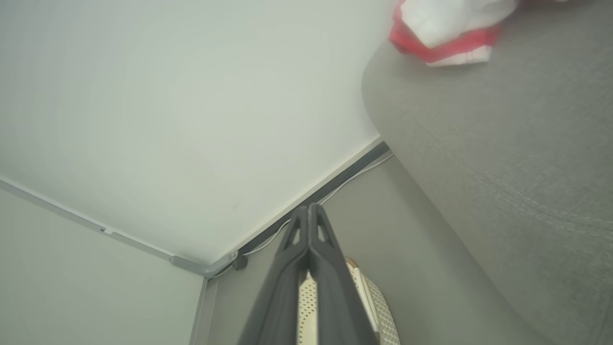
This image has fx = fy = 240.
What's the z-distance of pixel <500, 14> from the camera? About 8 inches.
What's the z-distance of pixel <102, 34> from the camera? About 17 inches.
What's the z-distance of pixel <449, 25> from the camera? About 9 inches.
What's the z-distance of pixel <512, 68> from the camera? About 8 inches.
What's the z-distance of pixel <499, 29> from the camera? About 9 inches.
What's the z-distance of pixel <168, 25> from the camera? About 17 inches.
